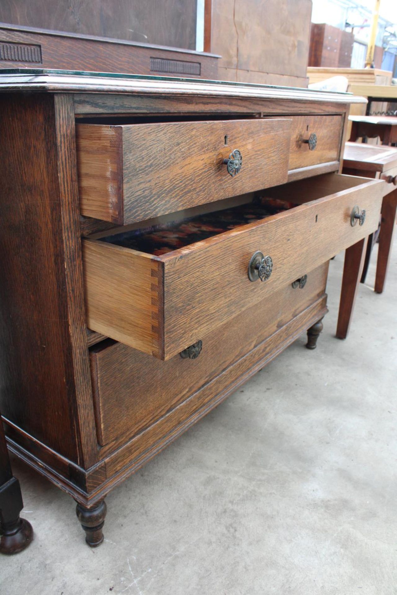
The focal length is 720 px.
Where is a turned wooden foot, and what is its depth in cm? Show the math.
Pixel: (92, 522)
Opposite edges: (91, 506), (95, 547)
Apparent size = sqrt((95 - 91)^2 + (547 - 506)^2) = 41 px
Real size ≈ 11.1 cm
Distance from the camera = focal length * real size / apparent size = 720 * 11.1 / 41 = 194.9 cm
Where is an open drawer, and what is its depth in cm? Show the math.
Pixel: (220, 262)
Opposite edges: (87, 316), (380, 195)
Apparent size = sqrt((380 - 87)^2 + (316 - 195)^2) = 317 px
Real size ≈ 78.9 cm
Distance from the camera = focal length * real size / apparent size = 720 * 78.9 / 317 = 179.2 cm
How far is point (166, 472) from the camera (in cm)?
229.9
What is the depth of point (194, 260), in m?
1.634
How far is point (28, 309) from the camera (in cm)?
186.5
